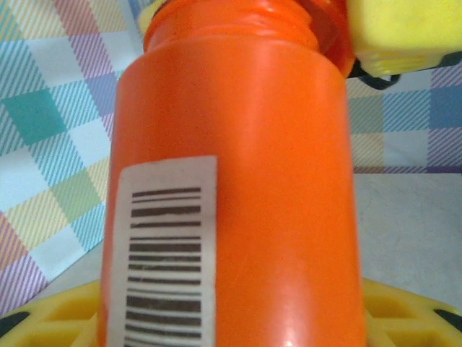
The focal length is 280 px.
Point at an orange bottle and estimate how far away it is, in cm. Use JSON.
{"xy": [233, 90], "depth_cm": 5.0}
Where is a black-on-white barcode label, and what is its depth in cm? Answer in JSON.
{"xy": [162, 271], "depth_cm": 4.9}
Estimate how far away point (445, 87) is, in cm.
56.5
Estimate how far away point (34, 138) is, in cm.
53.3
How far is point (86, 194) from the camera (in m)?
0.625
